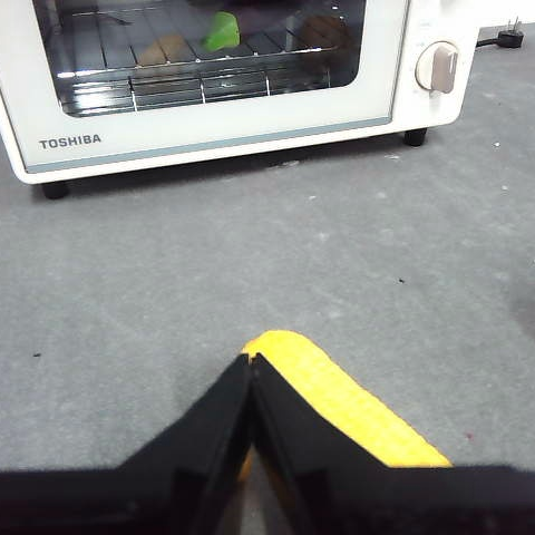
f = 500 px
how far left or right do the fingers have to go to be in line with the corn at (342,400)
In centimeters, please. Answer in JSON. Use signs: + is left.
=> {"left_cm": -3.2}
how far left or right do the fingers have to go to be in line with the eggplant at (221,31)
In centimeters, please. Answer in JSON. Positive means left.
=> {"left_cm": 2.1}
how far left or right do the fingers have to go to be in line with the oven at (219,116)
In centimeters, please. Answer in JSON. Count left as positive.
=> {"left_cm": 2.5}
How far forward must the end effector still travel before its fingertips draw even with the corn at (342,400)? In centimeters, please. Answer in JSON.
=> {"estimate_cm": 5.0}
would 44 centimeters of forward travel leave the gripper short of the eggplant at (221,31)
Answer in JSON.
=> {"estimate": false}
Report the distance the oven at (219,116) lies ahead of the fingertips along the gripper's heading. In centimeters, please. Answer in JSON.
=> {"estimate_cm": 29.4}
